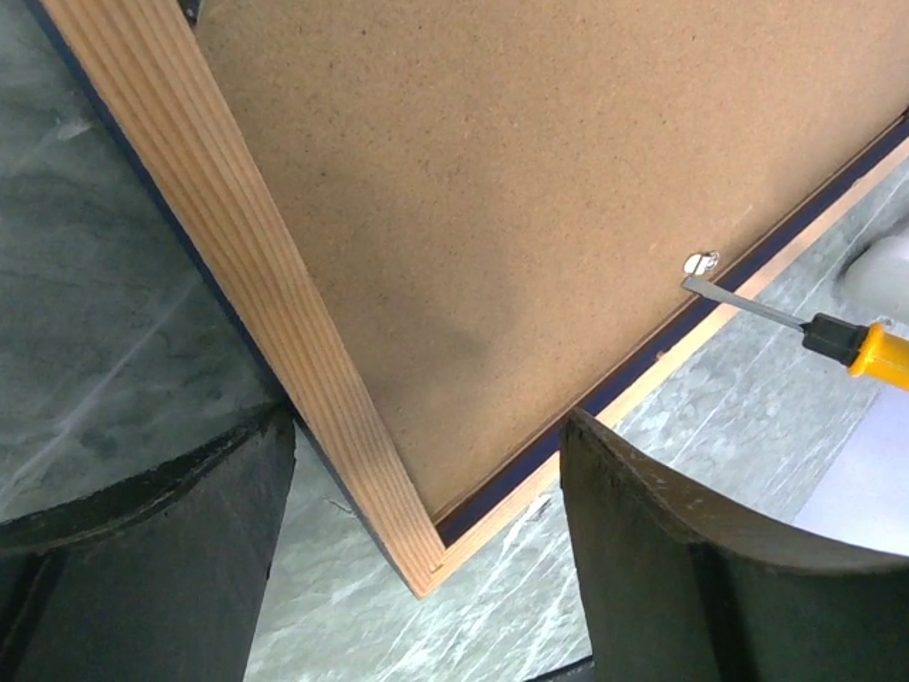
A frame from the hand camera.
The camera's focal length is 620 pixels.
To reach the screwdriver at pixel [878, 355], the hand has to go right.
The depth of the screwdriver at pixel [878, 355] is twenty centimetres.
